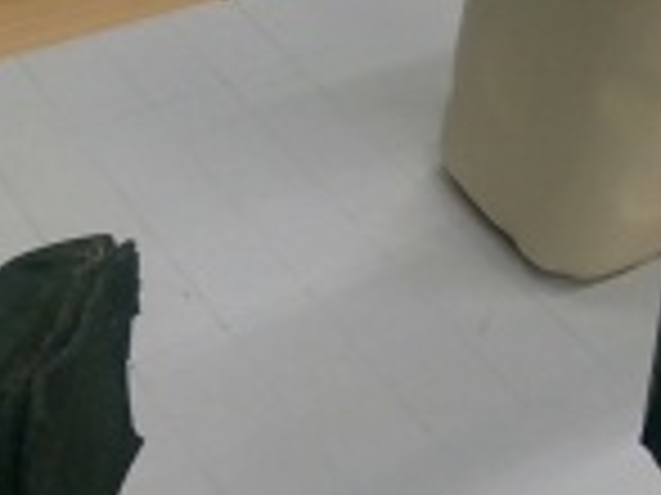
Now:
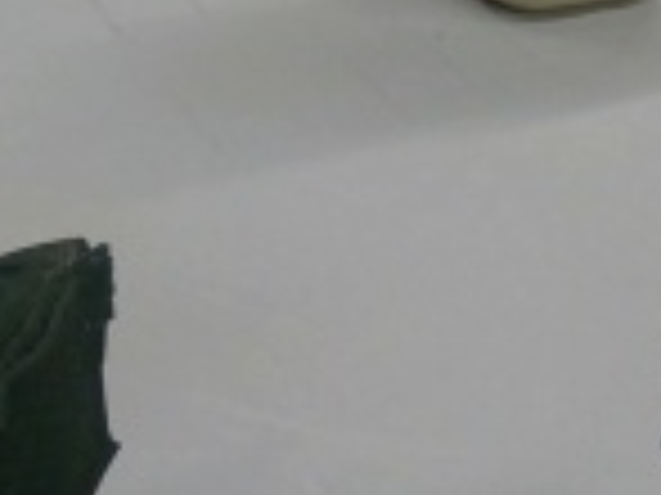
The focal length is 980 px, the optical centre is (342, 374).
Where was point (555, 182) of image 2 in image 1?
out of view
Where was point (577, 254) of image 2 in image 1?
out of view
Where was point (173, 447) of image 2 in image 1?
out of view
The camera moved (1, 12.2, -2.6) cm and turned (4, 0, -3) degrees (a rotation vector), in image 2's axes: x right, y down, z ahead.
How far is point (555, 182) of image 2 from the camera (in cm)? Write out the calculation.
Same point in image 1: out of view, so can't triangulate
Estimated depth ≈ 28.3 cm
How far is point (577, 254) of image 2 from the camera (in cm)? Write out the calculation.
Same point in image 1: out of view, so can't triangulate
Estimated depth ≈ 26.3 cm
